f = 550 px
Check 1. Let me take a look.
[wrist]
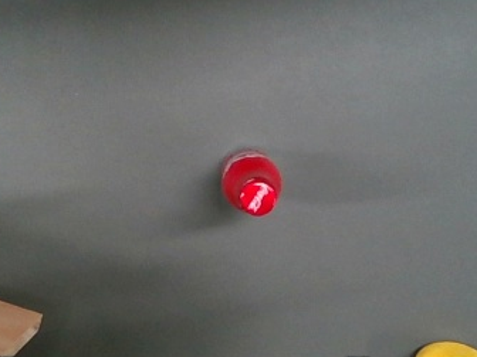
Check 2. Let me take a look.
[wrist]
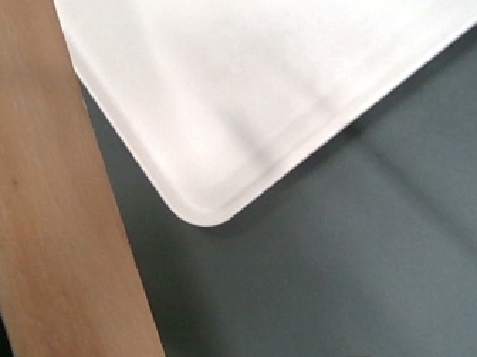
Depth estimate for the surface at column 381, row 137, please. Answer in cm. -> 32.3
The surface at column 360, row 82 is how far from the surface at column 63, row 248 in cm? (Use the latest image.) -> 20.7
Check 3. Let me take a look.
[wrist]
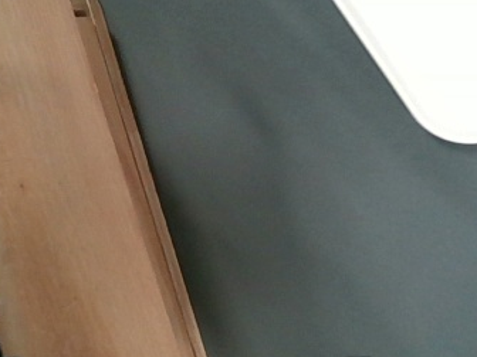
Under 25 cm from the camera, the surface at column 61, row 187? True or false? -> true
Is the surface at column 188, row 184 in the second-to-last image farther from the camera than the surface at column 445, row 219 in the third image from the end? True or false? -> false
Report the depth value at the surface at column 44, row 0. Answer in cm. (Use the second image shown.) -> 20.3
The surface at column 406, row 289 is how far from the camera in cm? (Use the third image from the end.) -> 62.2
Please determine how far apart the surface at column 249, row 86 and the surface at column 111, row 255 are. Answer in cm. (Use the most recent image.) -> 18.9
